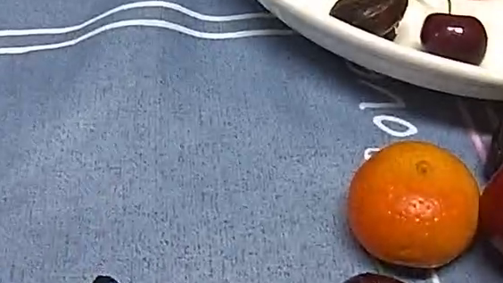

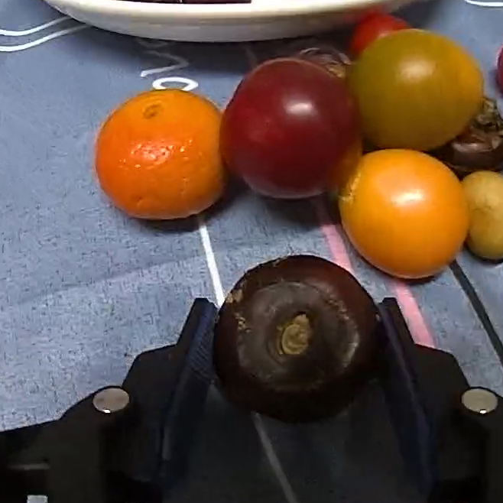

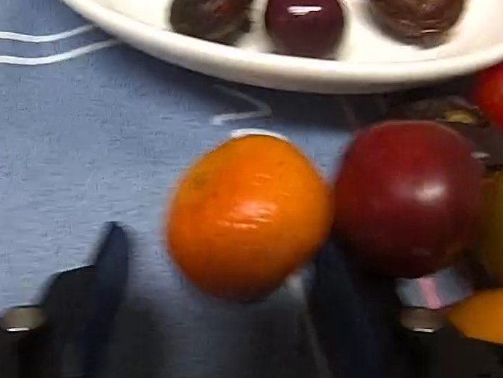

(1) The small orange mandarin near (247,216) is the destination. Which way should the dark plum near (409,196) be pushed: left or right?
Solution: Left.
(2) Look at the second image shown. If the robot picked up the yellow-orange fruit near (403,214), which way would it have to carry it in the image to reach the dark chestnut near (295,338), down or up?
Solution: Down.
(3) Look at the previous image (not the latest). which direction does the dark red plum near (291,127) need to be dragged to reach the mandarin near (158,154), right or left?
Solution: Left.
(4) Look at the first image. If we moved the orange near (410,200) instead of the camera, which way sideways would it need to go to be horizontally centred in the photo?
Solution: Left.
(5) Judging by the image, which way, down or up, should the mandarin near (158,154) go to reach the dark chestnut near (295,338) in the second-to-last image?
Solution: Down.
